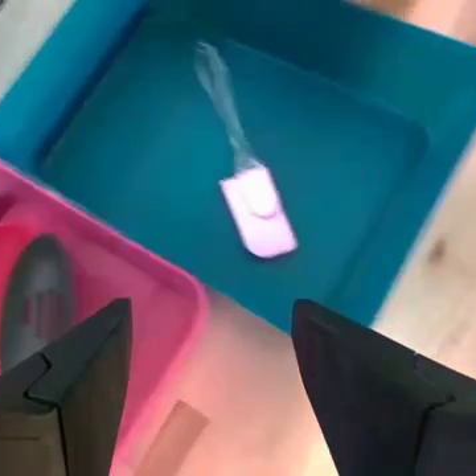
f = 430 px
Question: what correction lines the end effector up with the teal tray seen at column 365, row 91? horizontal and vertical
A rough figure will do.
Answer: right by 12 centimeters and up by 5 centimeters

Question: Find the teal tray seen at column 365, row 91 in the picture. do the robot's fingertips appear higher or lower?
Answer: lower

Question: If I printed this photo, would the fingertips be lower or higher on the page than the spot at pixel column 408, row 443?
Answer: higher

